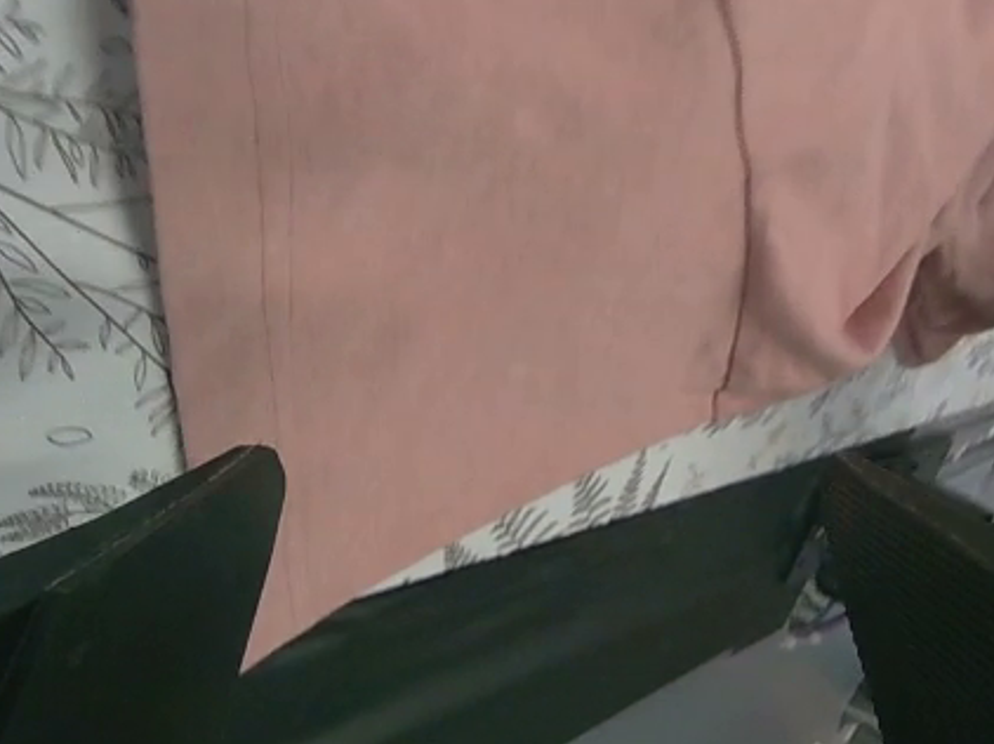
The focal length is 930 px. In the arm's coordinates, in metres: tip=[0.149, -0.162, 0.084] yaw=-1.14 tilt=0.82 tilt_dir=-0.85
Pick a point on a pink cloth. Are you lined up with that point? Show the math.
Pink cloth: pixel (573, 137)
Going straight down, the gripper lands at: (292, 284)
Error right in the image ≈ 0.068 m
Error up in the image ≈ 0.015 m
Image right, in the arm's axes = (cos(yaw), sin(yaw)) = (cos(-1.14), sin(-1.14)) = (0.418, -0.909)
Image up, in the arm's axes = (-sin(yaw), cos(yaw)) = (0.909, 0.418)
Move = error right × image right + error up × image up = 0.068 × (0.418, -0.909) + 0.015 × (0.909, 0.418) = (0.042, -0.056) m
Goal = tip + move = (0.149, -0.162) + (0.042, -0.056) = (0.191, -0.218) m
Distance to move = √(0.042² + (-0.056)²) = 0.070 m
Lined up (within 0.02 m)? 0.070 ≥ 0.02, so no
